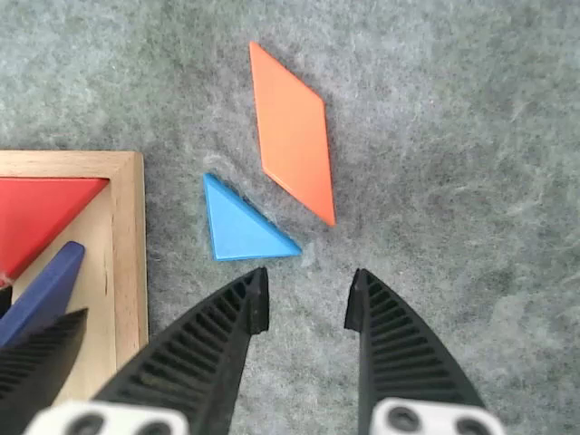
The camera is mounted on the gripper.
Is distance camera to the point at (x=14, y=299) smaller than 270 mm? (Y/N)
=> Y.
Distance of the point at (x=56, y=80) from the lens?
=> Approximately 163 mm.
Distance from camera: which is greater, the point at (x=370, y=285) or the point at (x=89, y=44)?
=> The point at (x=89, y=44).
What depth does the camera see the point at (x=472, y=89) at?
=> Approximately 157 mm.
At what distance from the camera does the point at (x=343, y=218) appear?
=> Approximately 163 mm.
Estimate the distance between the camera and the point at (x=392, y=141).
=> Approximately 160 mm.
